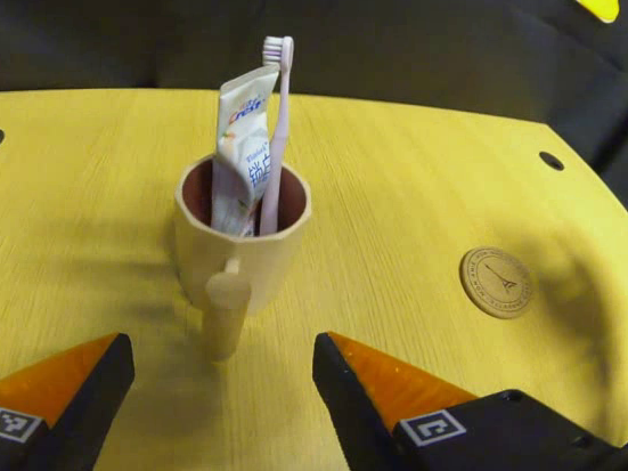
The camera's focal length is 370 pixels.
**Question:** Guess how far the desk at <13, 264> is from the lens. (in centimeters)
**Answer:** around 21.1 cm

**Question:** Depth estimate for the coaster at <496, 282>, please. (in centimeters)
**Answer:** around 32.2 cm

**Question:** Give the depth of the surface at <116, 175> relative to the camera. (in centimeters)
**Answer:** around 30.4 cm

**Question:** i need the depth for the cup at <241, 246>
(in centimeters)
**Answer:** around 17.6 cm

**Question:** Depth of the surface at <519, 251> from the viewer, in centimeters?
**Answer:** around 36.3 cm

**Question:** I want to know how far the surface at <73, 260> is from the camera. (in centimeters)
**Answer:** around 23.4 cm

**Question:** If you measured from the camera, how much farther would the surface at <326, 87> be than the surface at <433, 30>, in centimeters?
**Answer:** around 8.1 cm

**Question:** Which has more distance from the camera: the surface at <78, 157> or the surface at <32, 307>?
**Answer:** the surface at <78, 157>

